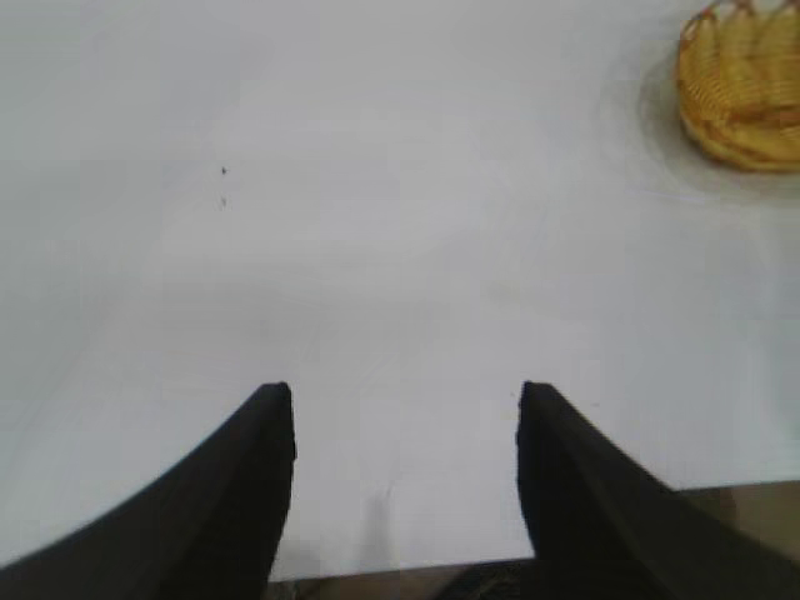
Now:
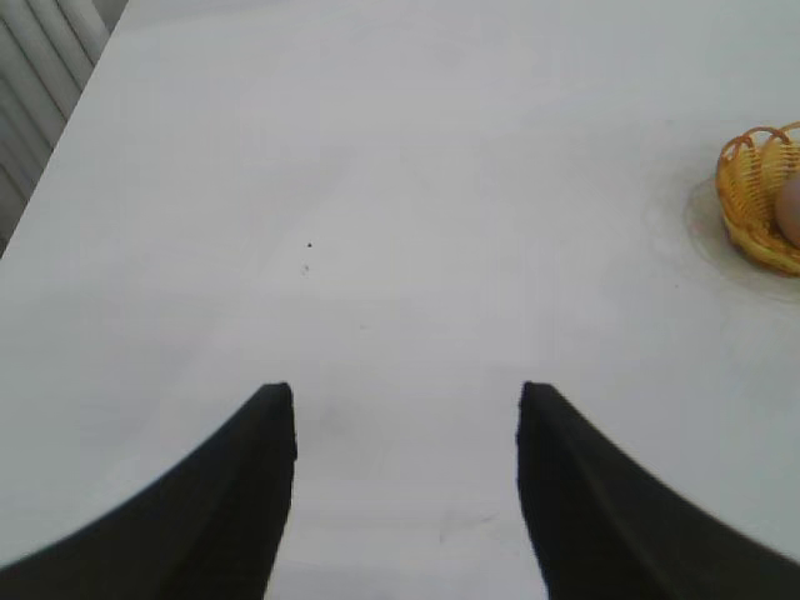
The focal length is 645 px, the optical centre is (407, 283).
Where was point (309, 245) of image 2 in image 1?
[223, 171]
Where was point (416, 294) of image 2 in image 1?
[350, 223]
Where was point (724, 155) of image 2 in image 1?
[685, 36]
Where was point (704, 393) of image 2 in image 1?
[657, 310]
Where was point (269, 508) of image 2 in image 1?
on the gripper
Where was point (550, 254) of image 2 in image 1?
[495, 165]
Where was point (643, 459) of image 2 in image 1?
[596, 387]
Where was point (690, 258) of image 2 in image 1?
[644, 158]
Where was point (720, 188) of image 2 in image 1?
[679, 76]
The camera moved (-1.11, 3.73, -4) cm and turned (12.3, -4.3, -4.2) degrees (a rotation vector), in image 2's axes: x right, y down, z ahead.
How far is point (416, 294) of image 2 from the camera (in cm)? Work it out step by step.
Same point in image 1: (350, 223)
Lens distortion: small
Corrected for the turn = (350, 223) rotated by (-12.3, 4.3, 4.2) degrees = (398, 360)
Shift in y = 360 - 294 = 66 px
Pixels from centre = 360 - 283 = 77 px
Depth = (focal length * move down - pixels from centre * move ahead) / shift = (645 * 3.73 - 77 * (-4)) / 66 = (2405.85 - (-308)) / 66 = 2713.85 / 66 = 41.1 cm
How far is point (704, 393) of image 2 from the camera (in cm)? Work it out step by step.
Same point in image 1: (657, 310)
Lens distortion: small
Corrected for the turn = (657, 310) rotated by (-12.3, 4.3, 4.2) degrees = (717, 477)
Shift in y = 477 - 393 = 84 px
Pixels from centre = 477 - 283 = 194 px
Depth = (focal length * move down - pixels from centre * move ahead) / shift = (645 * 3.73 - 194 * (-4)) / 84 = (2405.85 - (-776)) / 84 = 3181.85 / 84 = 37.9 cm
